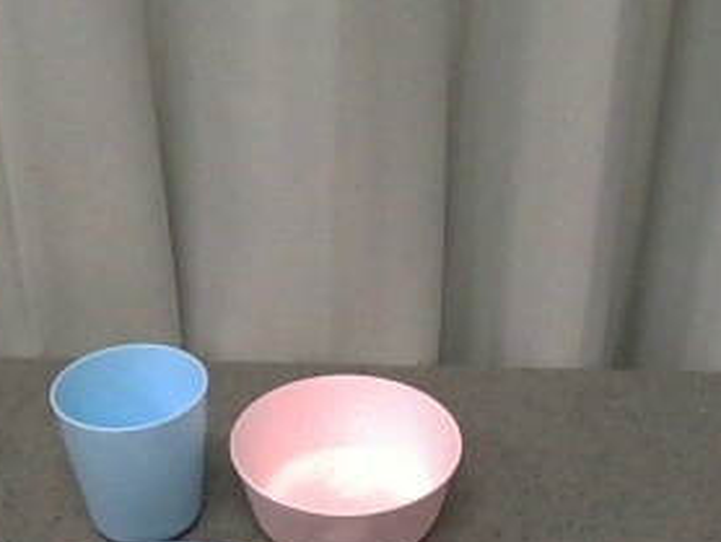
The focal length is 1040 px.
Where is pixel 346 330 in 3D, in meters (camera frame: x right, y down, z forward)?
(-0.010, 0.040, 0.677)

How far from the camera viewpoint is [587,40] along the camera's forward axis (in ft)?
1.942

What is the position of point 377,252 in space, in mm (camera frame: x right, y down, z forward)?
(10, -11, 649)

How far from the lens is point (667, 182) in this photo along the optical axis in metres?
0.673

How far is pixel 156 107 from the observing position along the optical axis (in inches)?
24.65

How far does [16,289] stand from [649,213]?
42.1 centimetres

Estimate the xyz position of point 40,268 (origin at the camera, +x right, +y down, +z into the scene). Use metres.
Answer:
(-0.205, -0.001, 0.656)

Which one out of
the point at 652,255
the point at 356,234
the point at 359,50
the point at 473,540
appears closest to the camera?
the point at 473,540

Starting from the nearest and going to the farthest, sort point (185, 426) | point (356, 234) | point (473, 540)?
point (185, 426) < point (473, 540) < point (356, 234)

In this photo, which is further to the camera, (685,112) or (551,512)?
(685,112)

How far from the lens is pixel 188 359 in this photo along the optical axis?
0.532 m

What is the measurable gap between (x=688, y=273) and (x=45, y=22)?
1.403 ft

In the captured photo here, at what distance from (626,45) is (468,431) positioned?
24.0 cm

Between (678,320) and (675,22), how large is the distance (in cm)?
19.6

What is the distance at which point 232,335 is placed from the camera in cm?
69.4

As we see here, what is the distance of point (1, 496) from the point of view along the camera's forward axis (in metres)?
0.561

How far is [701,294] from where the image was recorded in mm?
684

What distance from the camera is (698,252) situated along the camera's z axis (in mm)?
675

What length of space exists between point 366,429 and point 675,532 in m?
0.175

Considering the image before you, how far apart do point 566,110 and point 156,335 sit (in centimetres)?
29.9

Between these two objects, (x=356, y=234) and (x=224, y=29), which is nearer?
(x=224, y=29)

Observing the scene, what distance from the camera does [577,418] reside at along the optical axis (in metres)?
0.631

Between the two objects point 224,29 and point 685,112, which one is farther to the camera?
point 685,112
